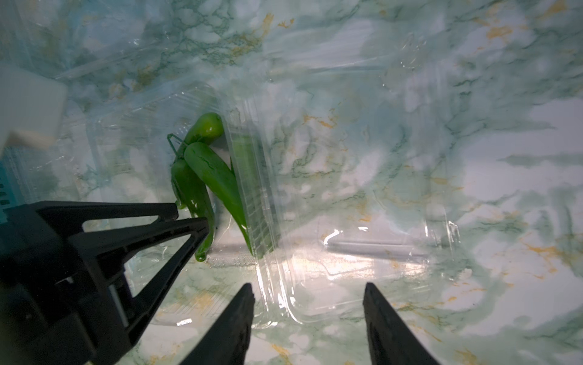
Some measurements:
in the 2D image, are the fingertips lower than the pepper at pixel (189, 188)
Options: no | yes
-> yes
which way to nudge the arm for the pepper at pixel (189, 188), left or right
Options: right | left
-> left
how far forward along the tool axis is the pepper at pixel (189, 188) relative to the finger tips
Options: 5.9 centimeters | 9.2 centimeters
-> 9.2 centimeters
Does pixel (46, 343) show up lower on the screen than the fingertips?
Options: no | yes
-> yes
